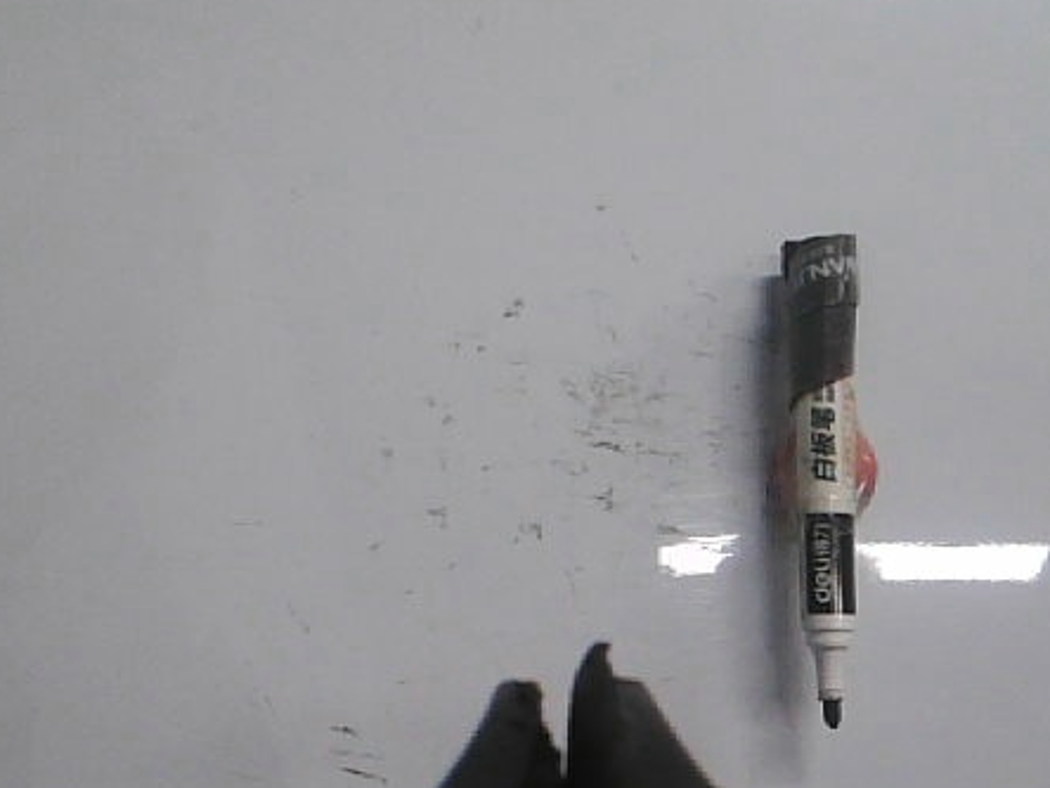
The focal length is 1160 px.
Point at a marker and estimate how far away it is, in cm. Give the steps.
Location: (819, 266)
Edge pixels: (819, 237), (819, 699)
Size in the image = 699 - 237 = 462 px
Physical size ≈ 13.0 cm
Depth = focal length · physical size / size in the image = 1160 · 13.0 / 462 = 32.6 cm
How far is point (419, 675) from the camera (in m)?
0.34
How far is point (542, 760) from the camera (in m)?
0.11
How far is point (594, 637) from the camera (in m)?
0.34
